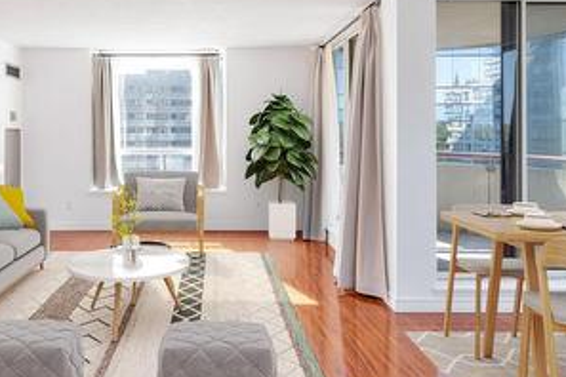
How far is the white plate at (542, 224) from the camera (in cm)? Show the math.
Opposite edges: (517, 224), (562, 225)
Actual span ≈ 24.4 cm
Apparent span = √((562 - 517)² + (225 - 224)²) = 45 px
Focal length ≈ 540 px
Distance from the camera = focal length · actual span / apparent span = 540 · 24.4 / 45 = 292.8 cm
